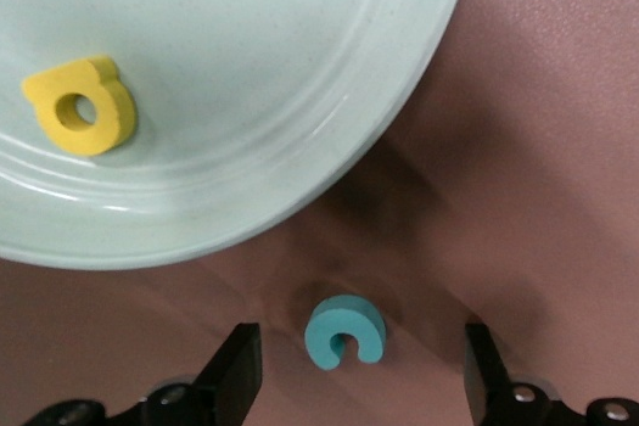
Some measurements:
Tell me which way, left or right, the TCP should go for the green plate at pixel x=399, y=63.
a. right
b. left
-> a. right
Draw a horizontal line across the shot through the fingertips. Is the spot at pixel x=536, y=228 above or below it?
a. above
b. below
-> a. above
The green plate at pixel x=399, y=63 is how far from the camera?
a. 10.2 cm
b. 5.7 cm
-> a. 10.2 cm
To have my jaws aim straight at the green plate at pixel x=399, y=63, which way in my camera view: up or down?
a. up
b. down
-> a. up
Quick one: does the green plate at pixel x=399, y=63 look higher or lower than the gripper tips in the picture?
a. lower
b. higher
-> b. higher
